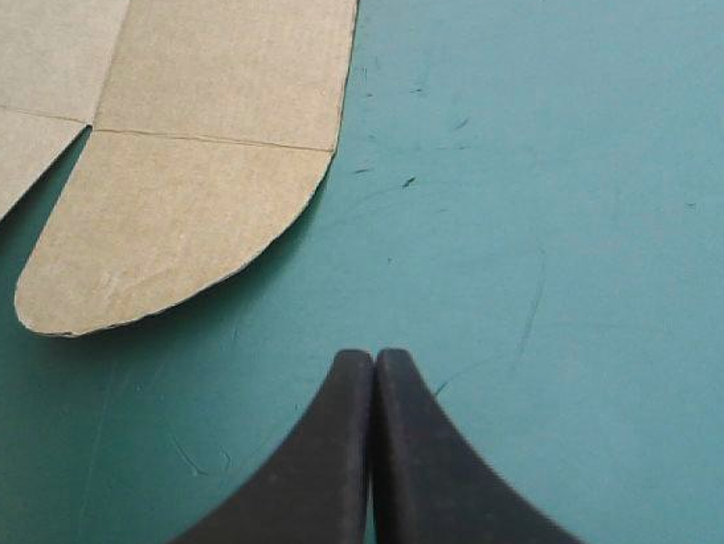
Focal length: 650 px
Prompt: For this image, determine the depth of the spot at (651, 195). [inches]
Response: Approximately 7.8 inches

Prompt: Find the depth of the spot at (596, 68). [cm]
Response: Approximately 20.4 centimeters

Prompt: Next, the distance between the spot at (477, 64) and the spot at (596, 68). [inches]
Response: Approximately 1.5 inches

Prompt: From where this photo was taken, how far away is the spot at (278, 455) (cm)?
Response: Approximately 8.5 centimeters

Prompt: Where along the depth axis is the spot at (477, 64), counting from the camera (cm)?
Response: Approximately 21.2 centimeters

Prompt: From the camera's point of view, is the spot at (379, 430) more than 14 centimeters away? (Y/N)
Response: N

